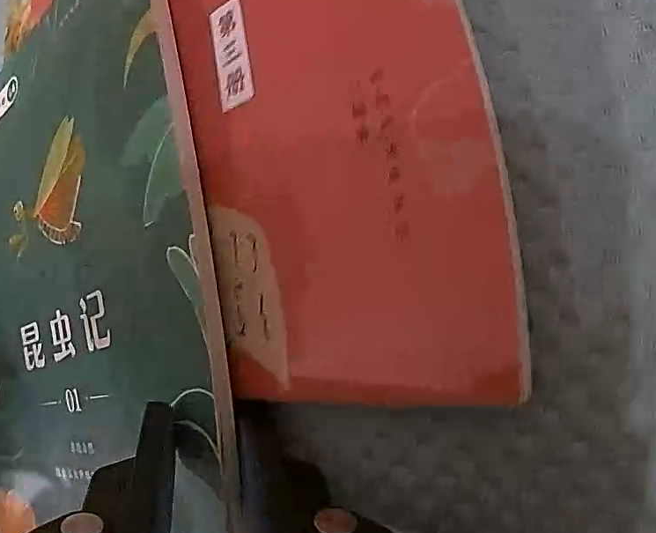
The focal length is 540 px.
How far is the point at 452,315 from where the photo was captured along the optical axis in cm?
8.4

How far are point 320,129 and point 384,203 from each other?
20mm

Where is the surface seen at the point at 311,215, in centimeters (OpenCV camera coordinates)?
(-0.3, -0.9, 10.1)

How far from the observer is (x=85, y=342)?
14.7 cm

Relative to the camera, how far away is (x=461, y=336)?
8.3cm

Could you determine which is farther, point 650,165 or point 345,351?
point 345,351

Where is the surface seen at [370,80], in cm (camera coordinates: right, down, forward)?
(0.9, -3.2, 9.2)

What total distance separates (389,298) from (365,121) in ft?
0.101

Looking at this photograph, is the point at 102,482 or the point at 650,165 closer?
the point at 650,165

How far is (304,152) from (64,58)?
10.7 cm

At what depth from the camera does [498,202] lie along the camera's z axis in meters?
0.080

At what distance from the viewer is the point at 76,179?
14.9 centimetres

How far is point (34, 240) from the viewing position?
6.53 inches

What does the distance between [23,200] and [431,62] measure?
153 mm

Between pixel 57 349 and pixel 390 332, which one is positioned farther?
pixel 57 349

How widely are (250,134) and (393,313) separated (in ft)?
0.158

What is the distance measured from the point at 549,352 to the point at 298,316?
0.157 ft

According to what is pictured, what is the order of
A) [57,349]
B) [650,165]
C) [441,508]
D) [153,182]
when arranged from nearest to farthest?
[650,165] < [441,508] < [153,182] < [57,349]

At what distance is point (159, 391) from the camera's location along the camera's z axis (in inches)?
4.90

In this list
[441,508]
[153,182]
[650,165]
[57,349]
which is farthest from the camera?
[57,349]

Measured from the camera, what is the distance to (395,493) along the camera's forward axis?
92 mm

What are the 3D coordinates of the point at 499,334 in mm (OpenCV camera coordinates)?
(26, 10, 79)

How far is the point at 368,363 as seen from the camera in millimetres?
93
